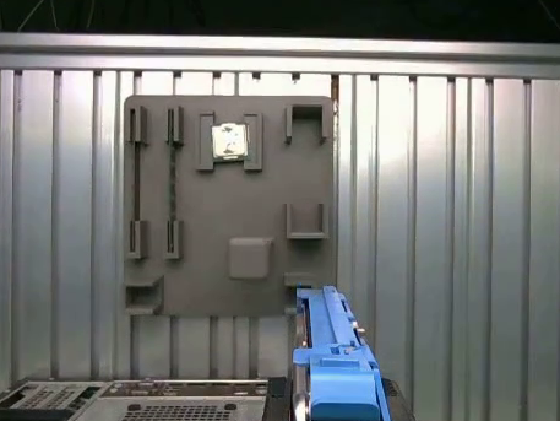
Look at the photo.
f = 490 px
I'd like the distance from the camera to the grey fixture plate seen at (230, 205). In m, please. Roughly is fine. Answer in JSON. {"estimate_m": 0.48}
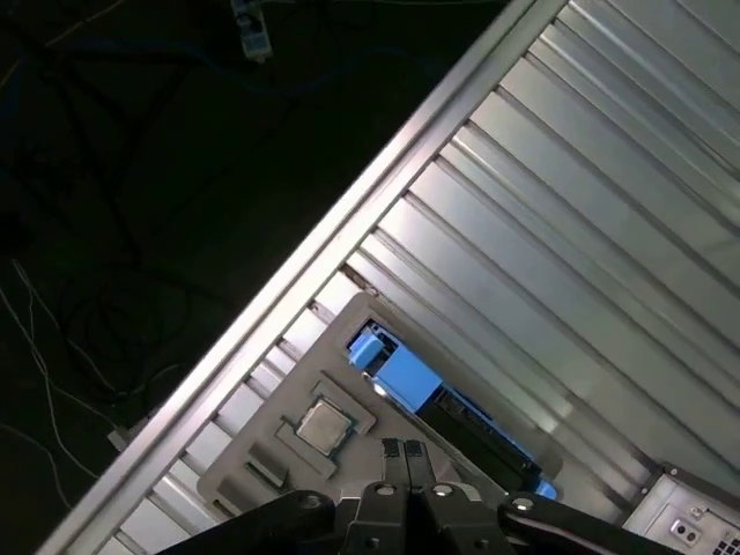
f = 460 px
I'd like the distance from the camera to the surface at (630, 298). In m, please. Roughly is fine. Answer in JSON. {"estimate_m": 0.38}
